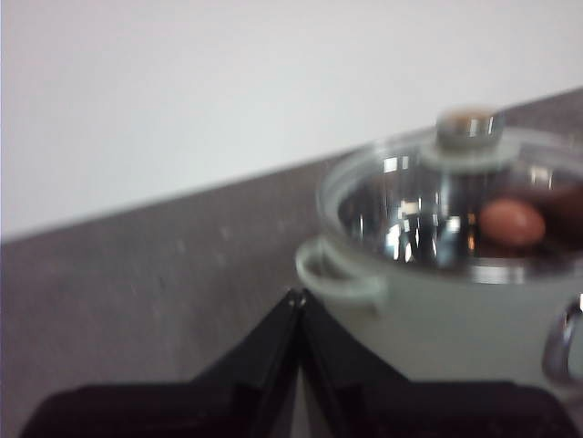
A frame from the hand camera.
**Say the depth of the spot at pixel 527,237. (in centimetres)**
38.1

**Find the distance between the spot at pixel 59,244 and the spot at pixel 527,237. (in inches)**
25.2

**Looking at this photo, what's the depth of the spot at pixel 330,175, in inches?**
14.7

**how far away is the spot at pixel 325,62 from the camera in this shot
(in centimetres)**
74.2

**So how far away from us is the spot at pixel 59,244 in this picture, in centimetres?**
64.7

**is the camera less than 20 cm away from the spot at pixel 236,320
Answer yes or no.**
No

